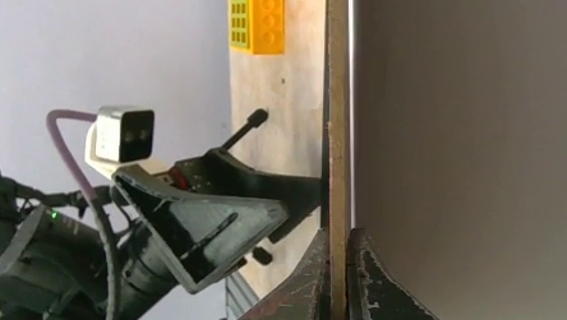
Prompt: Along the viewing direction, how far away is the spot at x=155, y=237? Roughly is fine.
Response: 15 inches

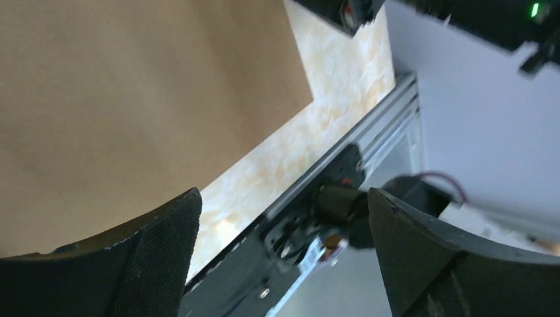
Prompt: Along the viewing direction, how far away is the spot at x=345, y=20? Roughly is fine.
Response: 10 inches

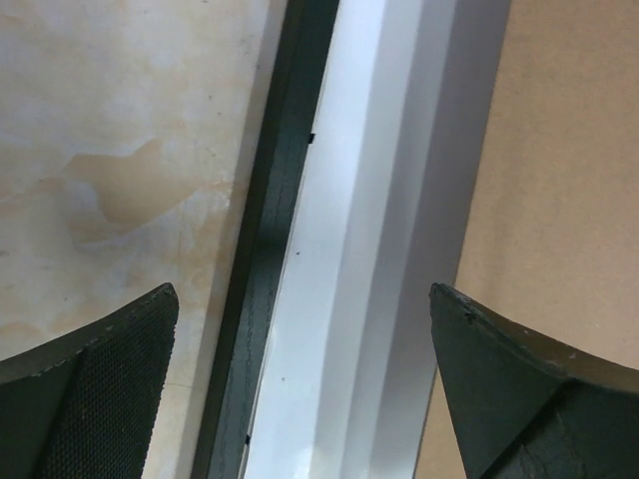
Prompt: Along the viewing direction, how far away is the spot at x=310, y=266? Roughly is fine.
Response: 8 inches

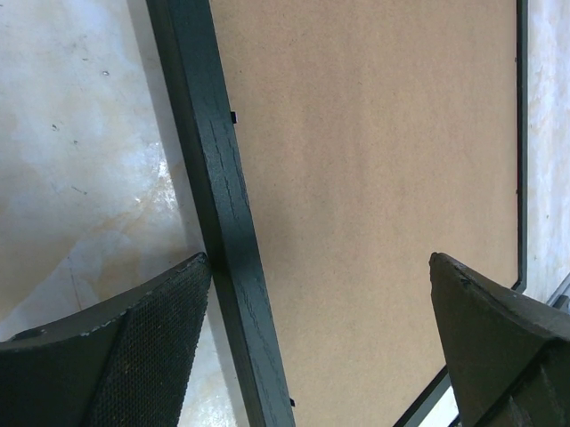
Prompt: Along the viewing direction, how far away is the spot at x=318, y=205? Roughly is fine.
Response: 7 inches

